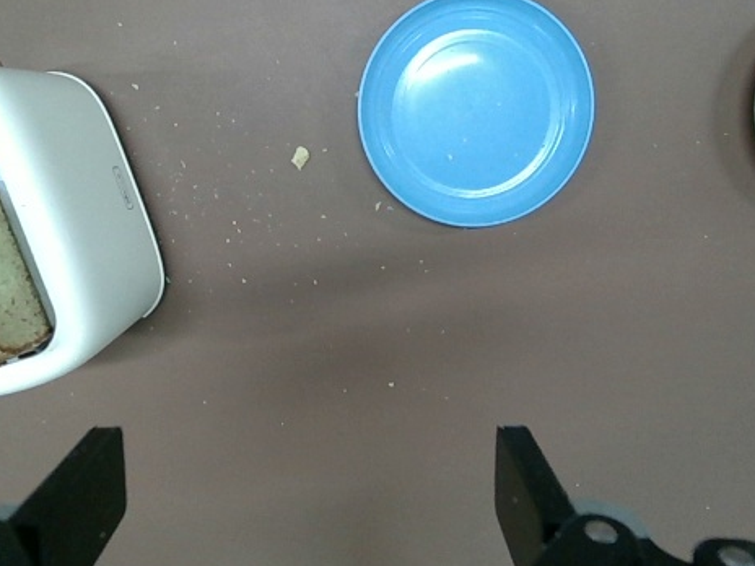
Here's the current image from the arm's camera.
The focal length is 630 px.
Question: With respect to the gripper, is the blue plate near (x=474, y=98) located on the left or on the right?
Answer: right

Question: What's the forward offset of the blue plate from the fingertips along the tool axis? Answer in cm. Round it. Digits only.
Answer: 39

